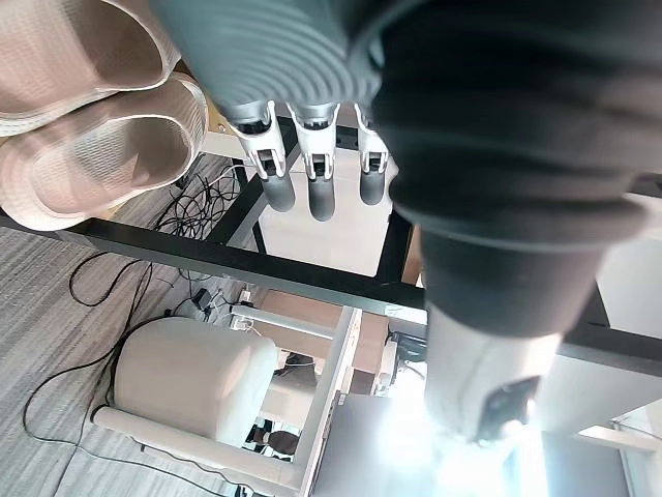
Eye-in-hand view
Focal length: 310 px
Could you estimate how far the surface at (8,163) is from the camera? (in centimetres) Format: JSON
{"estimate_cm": 22.2}
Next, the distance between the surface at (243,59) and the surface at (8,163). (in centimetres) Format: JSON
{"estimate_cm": 27.3}
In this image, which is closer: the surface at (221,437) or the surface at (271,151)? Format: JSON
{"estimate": "surface at (271,151)"}
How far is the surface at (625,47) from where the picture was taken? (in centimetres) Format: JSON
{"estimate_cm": 3.6}
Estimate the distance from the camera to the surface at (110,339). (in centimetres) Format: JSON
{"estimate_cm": 90.0}
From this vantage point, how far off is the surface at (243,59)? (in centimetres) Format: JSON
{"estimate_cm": 6.5}
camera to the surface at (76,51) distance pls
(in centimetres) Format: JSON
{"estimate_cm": 24.6}
